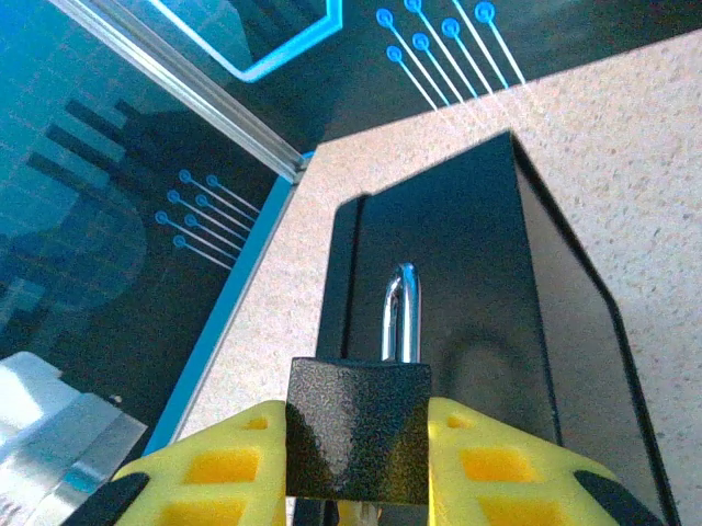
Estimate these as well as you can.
- Based on this photo, what's the distance between the point at x=395, y=366 and the silver shackle at pixel x=400, y=312 (meters)? Number only.
= 0.023
- what is distance of the silver shackle at pixel x=400, y=312 to the camera
(Unit: meters) Number only.
= 0.108
- How far away does the padlock at pixel x=359, y=433 sit from the point where this was shot (meters)? Number only.
= 0.084
- What is the true 3D distance from the point at x=81, y=102 to the padlock at pixel x=359, y=433 (meters)? Number only.
= 0.654
- Estimate depth: the point at x=81, y=102. (Unit: meters) Number only.
= 0.566
- Camera distance of the point at x=680, y=397 (meters)? Number only.
= 0.228
- What is the depth value of the point at x=395, y=366 (meters)? Number only.
= 0.087
- Of the point at x=273, y=270 and the point at x=227, y=410, which has the smaller depth?
= point at x=227, y=410
